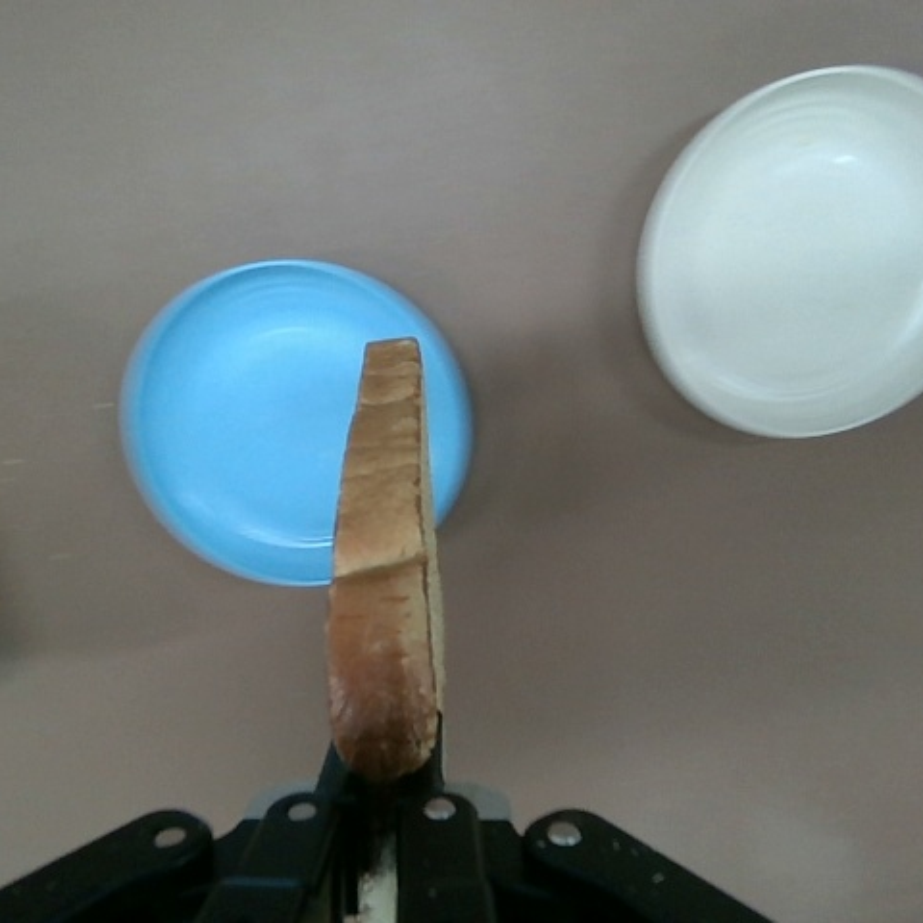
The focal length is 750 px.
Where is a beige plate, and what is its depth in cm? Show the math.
Pixel: (823, 250)
Opposite edges: (823, 70), (823, 435)
Size in the image = 435 − 70 = 365 px
Actual size ≈ 20.1 cm
Distance from the camera = focal length × actual size / size in the image = 750 × 20.1 / 365 = 41.3 cm
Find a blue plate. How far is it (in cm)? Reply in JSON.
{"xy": [247, 414], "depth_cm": 45.9}
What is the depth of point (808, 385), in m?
0.453
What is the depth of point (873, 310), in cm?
44.0
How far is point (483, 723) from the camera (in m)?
0.537
